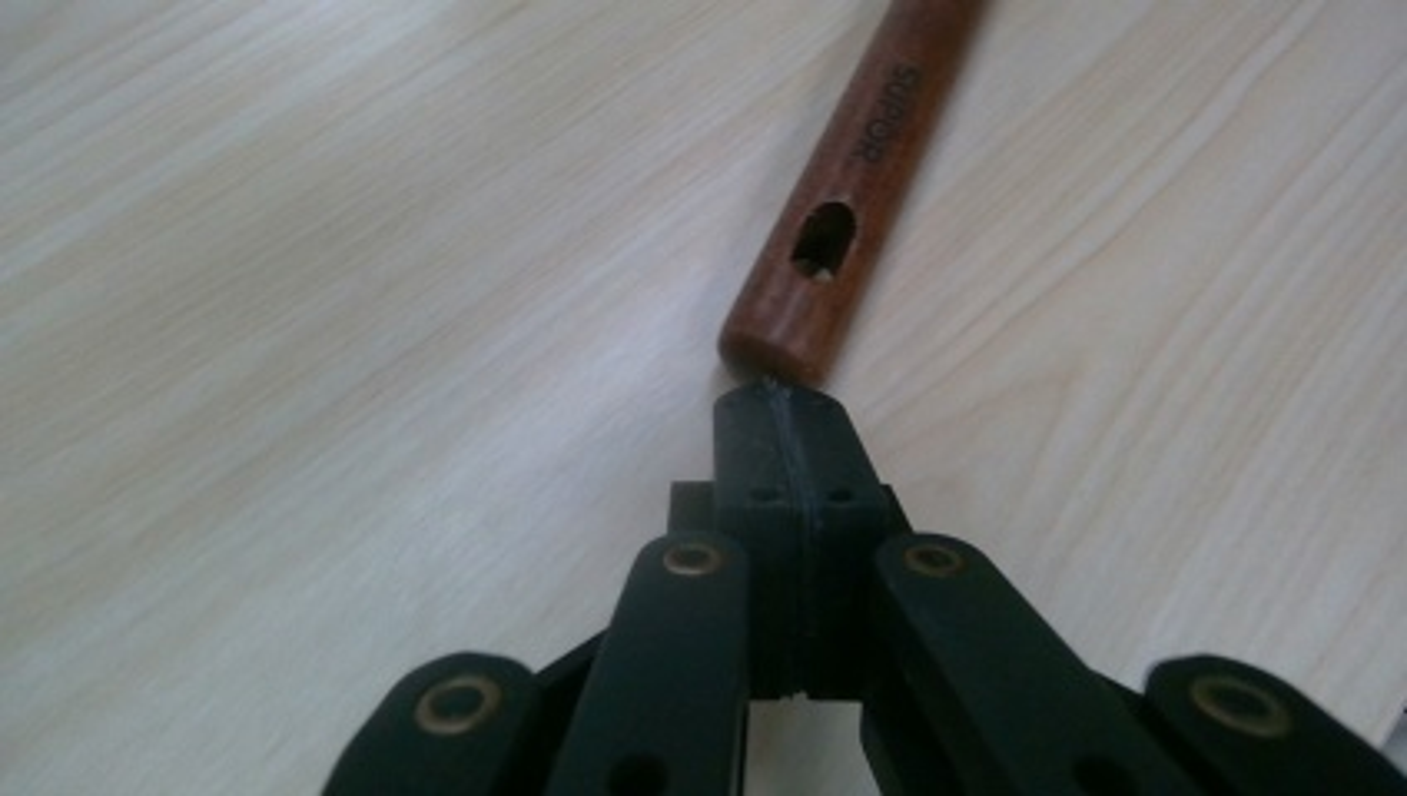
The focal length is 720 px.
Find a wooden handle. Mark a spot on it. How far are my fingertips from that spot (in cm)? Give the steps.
Where the fingertips would meet: pixel (765, 446), depth ≈ 11.4 cm
Wooden handle: pixel (798, 300), depth ≈ 11.5 cm
Forward = object depth − fingertip depth = 11.5 − 11.4 = 0.1 cm
Right of the fingertips ≈ 0.5 cm
Down from the fingertips ≈ -2.3 cm
Straight-line distance = √(forward² + right² + down²) = √(0.1² + 0.5² + (-2.3)²) = 2.4 cm
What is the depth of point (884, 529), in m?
0.076
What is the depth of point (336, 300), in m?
0.118
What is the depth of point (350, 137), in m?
0.128
